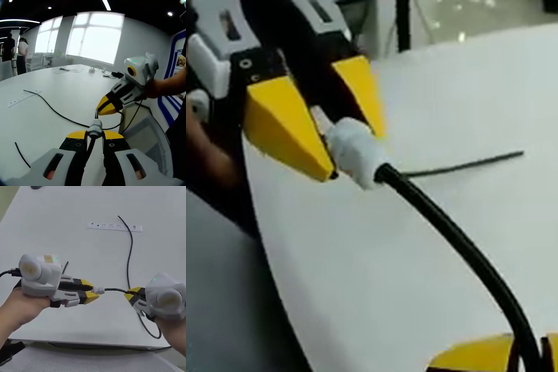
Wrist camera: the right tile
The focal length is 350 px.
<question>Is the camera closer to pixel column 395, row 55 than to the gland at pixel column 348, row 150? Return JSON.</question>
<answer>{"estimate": false}</answer>
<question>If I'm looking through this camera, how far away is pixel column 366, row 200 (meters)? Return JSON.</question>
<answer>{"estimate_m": 0.396}</answer>
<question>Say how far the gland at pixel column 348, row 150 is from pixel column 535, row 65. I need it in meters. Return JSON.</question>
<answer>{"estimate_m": 0.597}</answer>
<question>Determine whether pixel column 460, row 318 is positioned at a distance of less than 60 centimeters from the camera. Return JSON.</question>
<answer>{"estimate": true}</answer>
